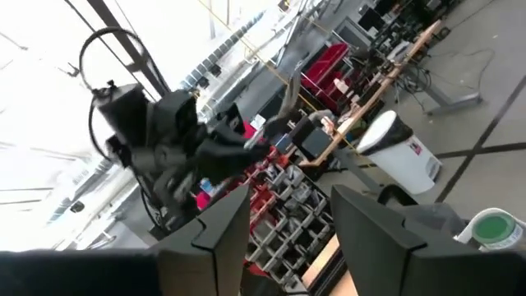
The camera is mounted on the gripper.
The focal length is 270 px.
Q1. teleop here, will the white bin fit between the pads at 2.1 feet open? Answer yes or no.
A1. yes

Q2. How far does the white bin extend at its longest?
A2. Estimated 2.1 feet.

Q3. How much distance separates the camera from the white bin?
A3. Estimated at 6.7 feet.

